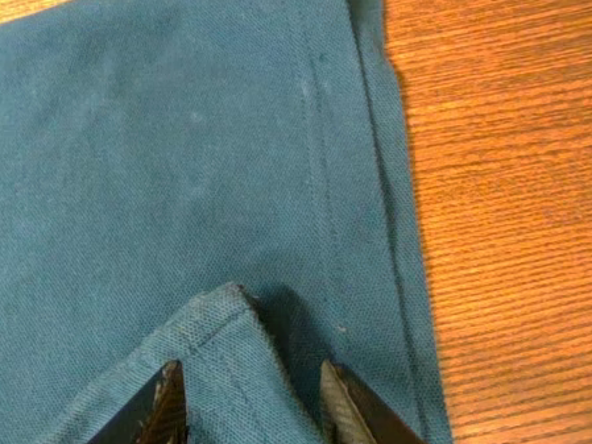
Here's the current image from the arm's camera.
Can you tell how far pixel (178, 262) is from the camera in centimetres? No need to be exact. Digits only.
15

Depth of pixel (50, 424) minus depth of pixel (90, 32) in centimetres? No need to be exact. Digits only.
-4

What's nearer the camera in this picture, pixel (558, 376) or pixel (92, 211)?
pixel (558, 376)

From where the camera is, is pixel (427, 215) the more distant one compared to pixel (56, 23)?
no

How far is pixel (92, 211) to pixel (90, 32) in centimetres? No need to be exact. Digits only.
8

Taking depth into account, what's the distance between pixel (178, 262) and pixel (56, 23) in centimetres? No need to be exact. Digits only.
12

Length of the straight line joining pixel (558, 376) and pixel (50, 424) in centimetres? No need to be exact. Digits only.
16

